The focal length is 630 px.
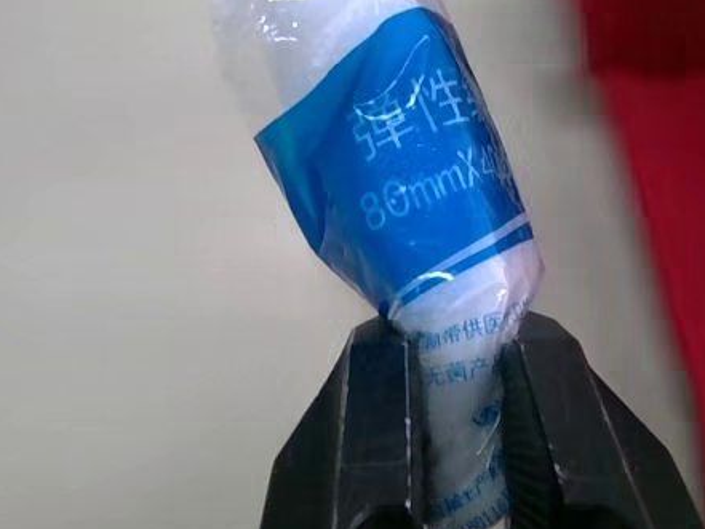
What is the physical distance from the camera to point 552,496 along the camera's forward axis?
2.29 inches

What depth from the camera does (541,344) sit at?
0.245ft

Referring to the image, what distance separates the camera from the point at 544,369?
0.070m

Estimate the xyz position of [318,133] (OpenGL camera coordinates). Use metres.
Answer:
(-0.004, 0.017, -0.082)

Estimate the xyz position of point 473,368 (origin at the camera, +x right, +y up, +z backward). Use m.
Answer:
(0.015, -0.013, -0.076)

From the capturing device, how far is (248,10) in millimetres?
88

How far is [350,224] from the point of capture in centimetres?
7.9

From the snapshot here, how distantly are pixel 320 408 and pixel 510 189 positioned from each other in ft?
0.127

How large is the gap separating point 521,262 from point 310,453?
0.036 m

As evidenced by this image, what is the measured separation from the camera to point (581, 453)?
0.061 m

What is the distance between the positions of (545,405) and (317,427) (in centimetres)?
2.5

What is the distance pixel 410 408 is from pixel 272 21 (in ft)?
0.178

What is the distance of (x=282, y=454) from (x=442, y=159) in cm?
4.0

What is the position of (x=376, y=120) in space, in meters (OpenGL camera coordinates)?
(0.003, 0.018, -0.078)

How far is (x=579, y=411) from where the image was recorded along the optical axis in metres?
0.065

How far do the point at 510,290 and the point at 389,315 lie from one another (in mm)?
16

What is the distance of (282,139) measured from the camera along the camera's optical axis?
0.280 ft

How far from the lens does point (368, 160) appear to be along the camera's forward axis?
0.078 meters
